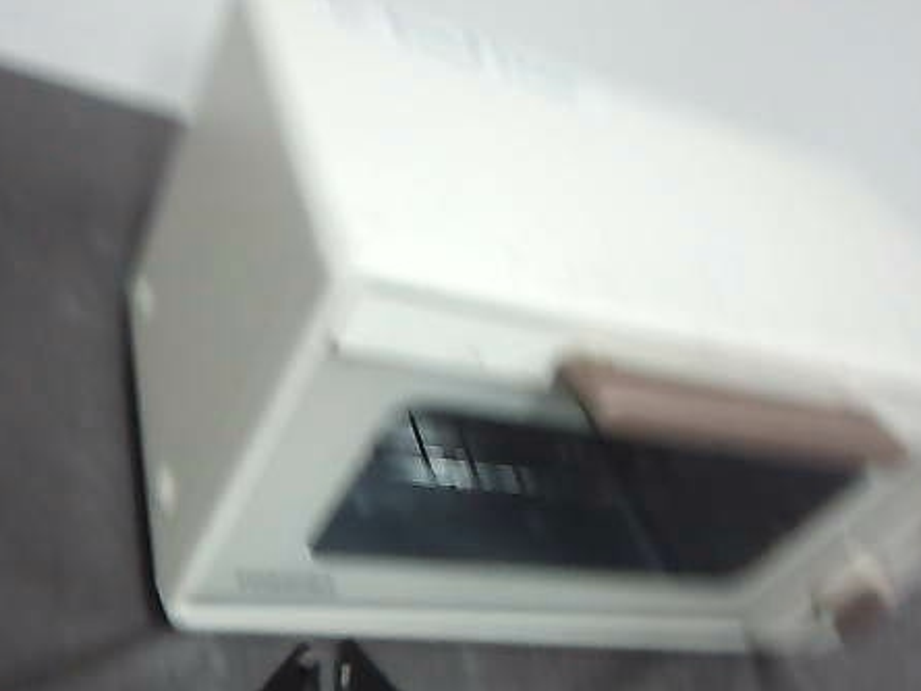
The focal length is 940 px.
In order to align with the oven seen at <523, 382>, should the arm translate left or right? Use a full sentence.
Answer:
For alignment with the oven seen at <523, 382>, the direction of travel is right.
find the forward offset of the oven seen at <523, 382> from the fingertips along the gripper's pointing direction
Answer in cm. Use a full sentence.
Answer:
For the fingertips to be even with the oven seen at <523, 382>, the arm must advance 16.9 cm.
